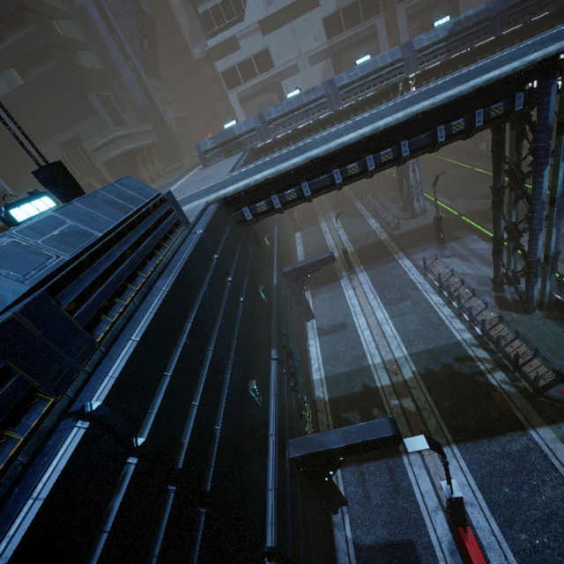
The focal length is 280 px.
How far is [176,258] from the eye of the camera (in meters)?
7.27

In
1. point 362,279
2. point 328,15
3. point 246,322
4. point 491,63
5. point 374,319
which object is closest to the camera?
point 246,322

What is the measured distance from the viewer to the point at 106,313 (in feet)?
16.4

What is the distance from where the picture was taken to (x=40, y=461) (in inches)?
124

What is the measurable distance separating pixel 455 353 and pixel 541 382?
3.57 metres

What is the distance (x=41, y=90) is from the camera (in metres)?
28.9

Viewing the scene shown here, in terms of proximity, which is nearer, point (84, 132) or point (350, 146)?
point (350, 146)

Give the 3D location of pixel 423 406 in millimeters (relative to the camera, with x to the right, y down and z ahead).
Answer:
(6834, 6025, 13625)

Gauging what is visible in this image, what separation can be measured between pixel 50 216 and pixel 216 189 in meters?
8.44

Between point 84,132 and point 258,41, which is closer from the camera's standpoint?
point 84,132

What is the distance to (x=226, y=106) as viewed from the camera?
56.3 metres

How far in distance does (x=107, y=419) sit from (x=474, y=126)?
13.9 meters

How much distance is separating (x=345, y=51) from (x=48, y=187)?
4762 centimetres

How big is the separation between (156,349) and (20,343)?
1912mm

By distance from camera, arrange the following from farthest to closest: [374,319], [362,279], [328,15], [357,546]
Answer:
1. [328,15]
2. [362,279]
3. [374,319]
4. [357,546]

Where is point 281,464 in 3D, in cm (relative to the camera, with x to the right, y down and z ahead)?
(-1, 553, 852)

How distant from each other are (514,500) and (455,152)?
4263 cm

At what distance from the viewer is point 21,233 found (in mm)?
4473

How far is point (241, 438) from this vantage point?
7.22m

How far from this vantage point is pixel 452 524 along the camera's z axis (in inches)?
395

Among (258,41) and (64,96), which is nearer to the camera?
(64,96)

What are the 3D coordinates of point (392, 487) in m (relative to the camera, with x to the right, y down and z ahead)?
(4.54, 8.44, 11.57)

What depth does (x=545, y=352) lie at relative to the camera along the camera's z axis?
44.1 feet
